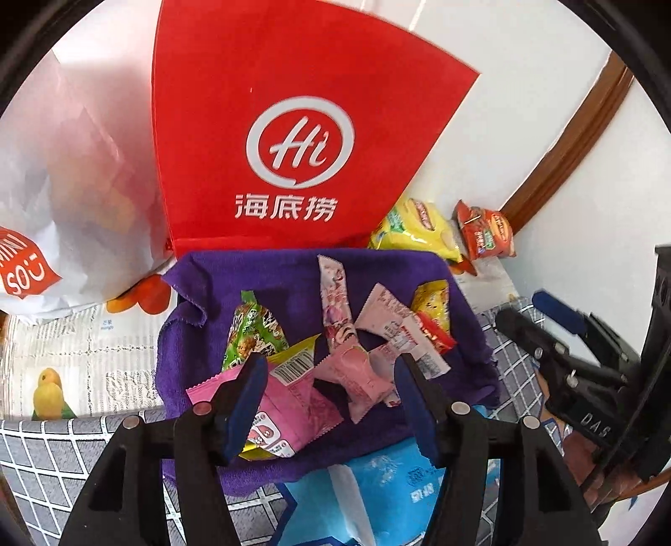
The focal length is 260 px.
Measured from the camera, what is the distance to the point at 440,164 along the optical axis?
36.2 centimetres

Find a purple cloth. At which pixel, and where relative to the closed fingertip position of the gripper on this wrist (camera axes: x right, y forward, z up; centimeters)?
(269, 277), offset (-6.6, 14.2, 5.0)

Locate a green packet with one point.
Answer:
(252, 332)

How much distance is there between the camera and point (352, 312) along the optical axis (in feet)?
0.943

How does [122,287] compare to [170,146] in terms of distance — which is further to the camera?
[122,287]

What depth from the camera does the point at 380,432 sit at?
0.204m

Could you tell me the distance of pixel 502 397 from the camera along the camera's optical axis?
0.928ft

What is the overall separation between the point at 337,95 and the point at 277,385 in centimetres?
20.2

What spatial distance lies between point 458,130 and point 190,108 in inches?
14.31

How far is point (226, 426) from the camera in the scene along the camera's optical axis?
0.067 meters

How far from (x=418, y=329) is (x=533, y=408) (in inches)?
11.29

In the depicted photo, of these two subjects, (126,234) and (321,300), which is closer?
(126,234)

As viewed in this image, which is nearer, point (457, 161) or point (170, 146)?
point (170, 146)

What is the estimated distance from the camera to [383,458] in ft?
0.524

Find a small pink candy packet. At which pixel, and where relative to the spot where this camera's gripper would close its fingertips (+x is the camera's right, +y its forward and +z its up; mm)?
(361, 378), offset (28, 90, -42)

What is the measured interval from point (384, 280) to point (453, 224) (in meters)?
0.291

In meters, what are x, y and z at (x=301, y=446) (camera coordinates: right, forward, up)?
(-0.020, 0.152, -0.104)

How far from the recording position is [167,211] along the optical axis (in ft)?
0.607

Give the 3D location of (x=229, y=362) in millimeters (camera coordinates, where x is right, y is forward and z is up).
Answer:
(-83, 196, -58)

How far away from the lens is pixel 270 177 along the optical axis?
0.192m

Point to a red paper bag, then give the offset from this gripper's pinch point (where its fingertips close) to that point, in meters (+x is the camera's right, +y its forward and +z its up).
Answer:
(294, 139), offset (-0.027, 0.036, 0.148)

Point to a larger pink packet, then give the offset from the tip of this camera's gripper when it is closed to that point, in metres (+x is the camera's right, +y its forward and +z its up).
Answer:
(294, 416), offset (-0.023, 0.022, -0.046)
